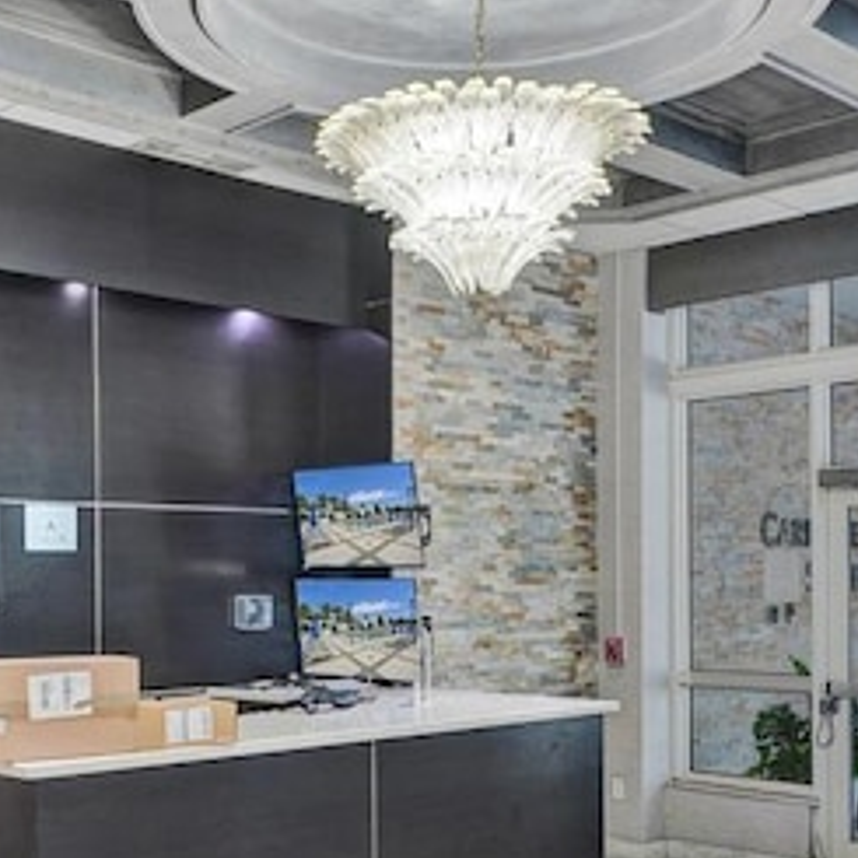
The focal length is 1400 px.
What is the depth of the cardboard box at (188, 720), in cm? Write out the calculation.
Edges: (136, 721), (239, 715)
Actual size ≈ 32.4 cm
Size in pixels = √((239 - 136)² + (721 - 715)²) = 103 px
Depth = focal length × actual size / size in pixels = 1400 × 32.4 / 103 = 440.4 cm
